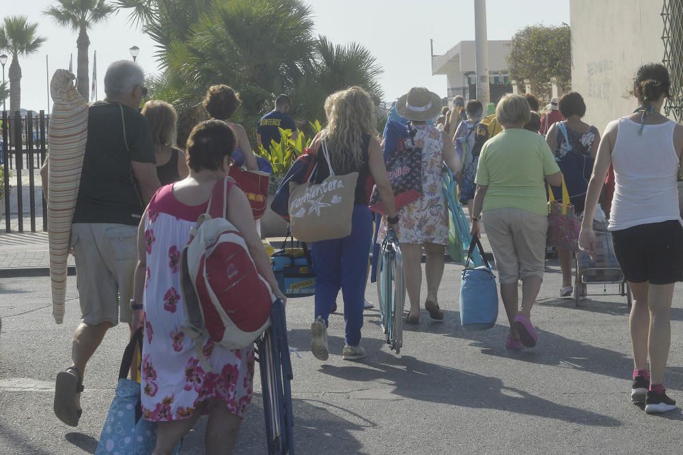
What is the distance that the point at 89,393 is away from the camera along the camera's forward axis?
574 centimetres

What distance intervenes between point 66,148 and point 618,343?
13.8 feet

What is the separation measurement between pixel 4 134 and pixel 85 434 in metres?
12.1

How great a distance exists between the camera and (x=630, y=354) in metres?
6.57

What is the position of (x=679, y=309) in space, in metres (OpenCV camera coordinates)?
(2.94, 0.71, 8.12)

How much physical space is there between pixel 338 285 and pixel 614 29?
11.7 metres

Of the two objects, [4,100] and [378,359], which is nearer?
[378,359]

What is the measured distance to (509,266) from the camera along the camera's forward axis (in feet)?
22.2

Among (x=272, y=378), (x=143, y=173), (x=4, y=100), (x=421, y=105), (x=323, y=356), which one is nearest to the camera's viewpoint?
(x=272, y=378)

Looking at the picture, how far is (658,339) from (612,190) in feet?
5.47

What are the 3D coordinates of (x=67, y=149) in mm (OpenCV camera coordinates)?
(-1463, -414, 4992)

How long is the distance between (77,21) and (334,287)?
163 ft

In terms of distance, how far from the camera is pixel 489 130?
11164 mm

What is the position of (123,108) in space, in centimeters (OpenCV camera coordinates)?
(-117, -64, 503)

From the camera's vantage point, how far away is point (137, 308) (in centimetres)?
412

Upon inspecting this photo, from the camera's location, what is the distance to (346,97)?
6.25 m

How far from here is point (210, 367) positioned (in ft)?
12.6

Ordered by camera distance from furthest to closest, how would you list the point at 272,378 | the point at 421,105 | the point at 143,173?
the point at 421,105
the point at 143,173
the point at 272,378

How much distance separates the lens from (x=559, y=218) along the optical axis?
7559mm

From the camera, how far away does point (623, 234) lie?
519 centimetres

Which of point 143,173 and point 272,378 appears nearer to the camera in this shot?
point 272,378

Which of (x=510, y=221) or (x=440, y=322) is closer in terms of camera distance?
(x=510, y=221)

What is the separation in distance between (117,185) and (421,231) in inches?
127
